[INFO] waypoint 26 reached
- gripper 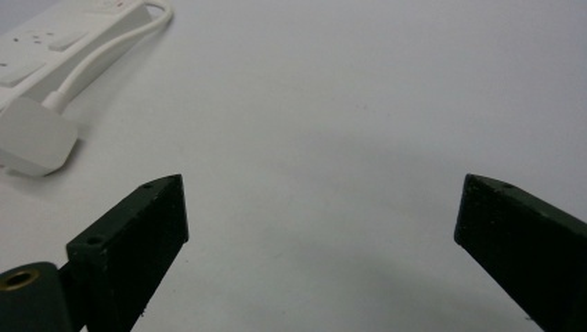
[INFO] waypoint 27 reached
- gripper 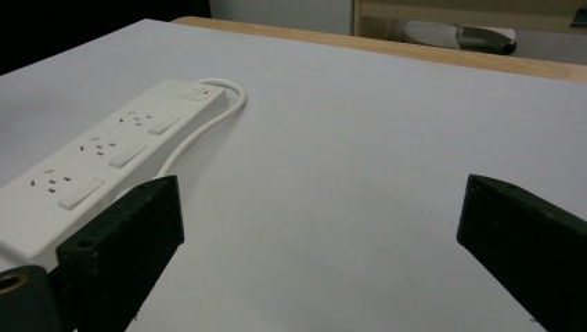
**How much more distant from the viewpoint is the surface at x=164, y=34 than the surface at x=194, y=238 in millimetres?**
approximately 330mm

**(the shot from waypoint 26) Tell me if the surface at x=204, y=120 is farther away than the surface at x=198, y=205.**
yes

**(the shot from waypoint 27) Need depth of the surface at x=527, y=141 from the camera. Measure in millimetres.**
approximately 251mm

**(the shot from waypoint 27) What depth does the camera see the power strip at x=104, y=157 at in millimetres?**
approximately 244mm

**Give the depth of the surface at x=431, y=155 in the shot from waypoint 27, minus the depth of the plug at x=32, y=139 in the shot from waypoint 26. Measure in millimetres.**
82mm

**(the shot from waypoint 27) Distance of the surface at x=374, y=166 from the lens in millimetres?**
approximately 245mm

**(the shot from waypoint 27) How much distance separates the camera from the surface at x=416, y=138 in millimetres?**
approximately 267mm

